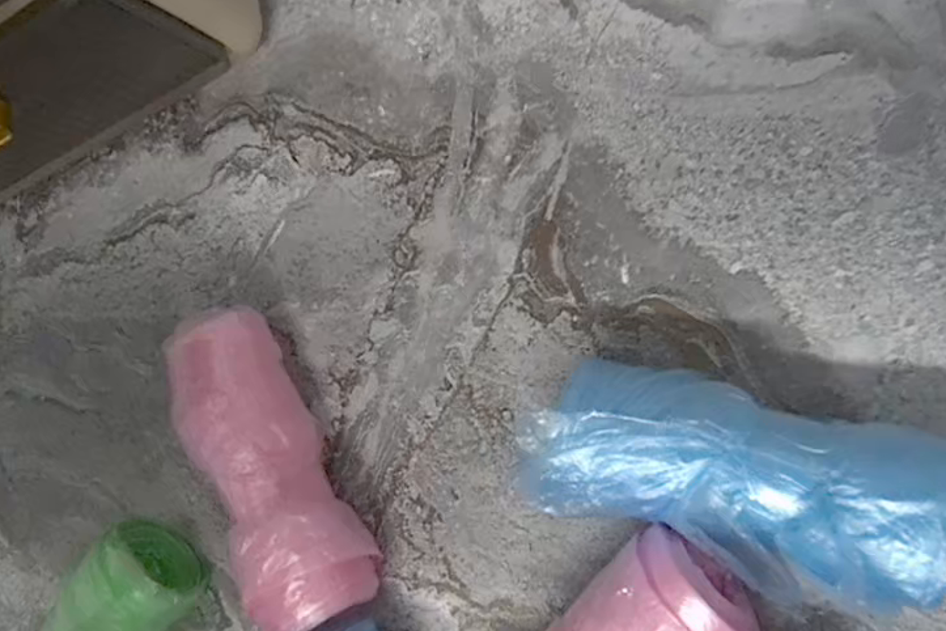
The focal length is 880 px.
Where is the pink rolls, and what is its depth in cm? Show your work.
Position in the image: (266, 482)
Opposite edges: (194, 323), (330, 620)
Apparent span = sqrt((330 - 194)^2 + (620 - 323)^2) = 327 px
True span: about 10.0 cm
Depth = focal length * true span / apparent span = 880 * 10.0 / 327 = 26.9 cm
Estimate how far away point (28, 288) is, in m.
0.378
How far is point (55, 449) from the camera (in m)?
0.370
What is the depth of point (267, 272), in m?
0.318
